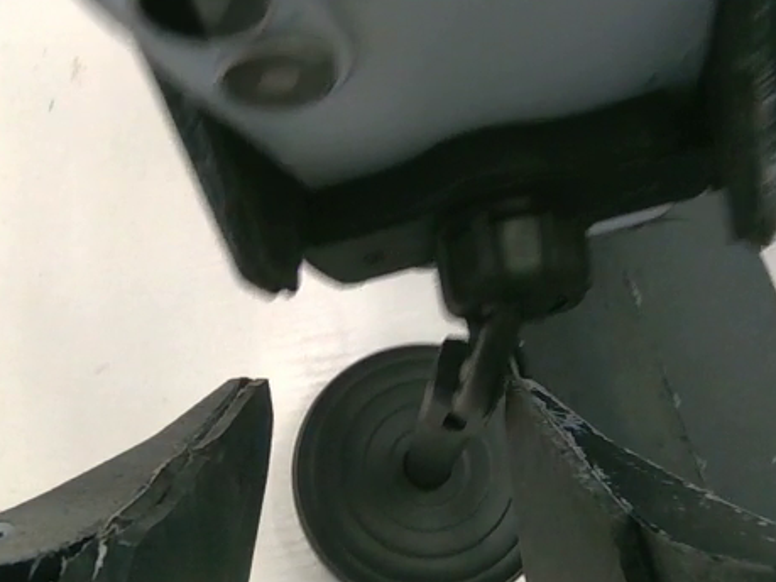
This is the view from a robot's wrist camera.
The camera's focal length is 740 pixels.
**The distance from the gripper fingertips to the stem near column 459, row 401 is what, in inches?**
About 0.7in

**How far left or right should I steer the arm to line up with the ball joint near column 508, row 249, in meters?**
Right 0.021m

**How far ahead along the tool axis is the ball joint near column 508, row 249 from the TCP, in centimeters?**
About 0.7cm

